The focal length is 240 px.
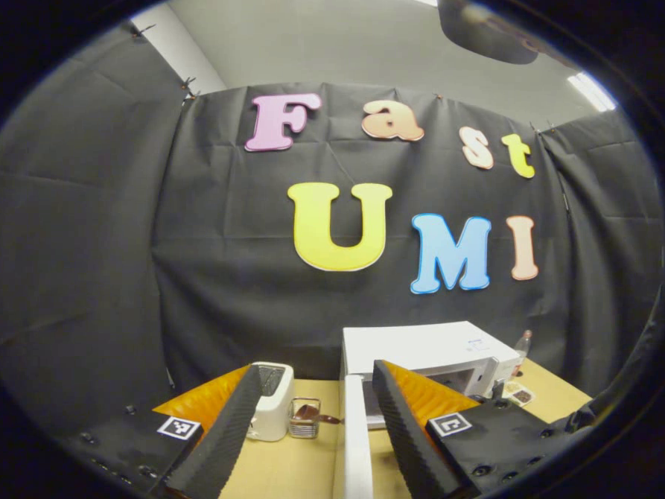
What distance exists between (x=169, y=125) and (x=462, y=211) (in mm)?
1224

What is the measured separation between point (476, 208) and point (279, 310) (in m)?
0.87

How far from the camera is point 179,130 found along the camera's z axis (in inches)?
27.88

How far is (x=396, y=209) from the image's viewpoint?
2.689ft

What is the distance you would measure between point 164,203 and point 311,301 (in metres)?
0.66

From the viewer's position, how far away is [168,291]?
0.67 meters

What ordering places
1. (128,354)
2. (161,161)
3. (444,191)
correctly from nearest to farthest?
(128,354), (161,161), (444,191)

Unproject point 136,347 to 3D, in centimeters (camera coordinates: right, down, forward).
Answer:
(-60.3, 34.2, 49.0)

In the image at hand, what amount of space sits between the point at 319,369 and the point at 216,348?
1.249ft

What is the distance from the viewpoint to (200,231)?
712 mm

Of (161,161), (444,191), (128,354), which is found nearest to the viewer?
(128,354)

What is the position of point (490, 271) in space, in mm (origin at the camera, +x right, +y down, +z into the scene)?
(650, 92, 818)

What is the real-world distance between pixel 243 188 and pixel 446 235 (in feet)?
2.49

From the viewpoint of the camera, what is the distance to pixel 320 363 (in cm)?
73.2

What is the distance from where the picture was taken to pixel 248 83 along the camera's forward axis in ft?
2.95

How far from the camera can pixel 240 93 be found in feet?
2.56

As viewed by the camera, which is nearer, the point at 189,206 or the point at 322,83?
the point at 189,206

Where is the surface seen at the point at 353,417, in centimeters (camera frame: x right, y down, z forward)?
(4.2, 31.0, 29.7)

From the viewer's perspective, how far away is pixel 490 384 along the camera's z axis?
1.331 feet

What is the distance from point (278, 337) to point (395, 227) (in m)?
0.58

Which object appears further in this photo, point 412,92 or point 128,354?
point 412,92

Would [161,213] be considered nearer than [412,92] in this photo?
Yes

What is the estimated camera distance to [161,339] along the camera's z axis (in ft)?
2.01
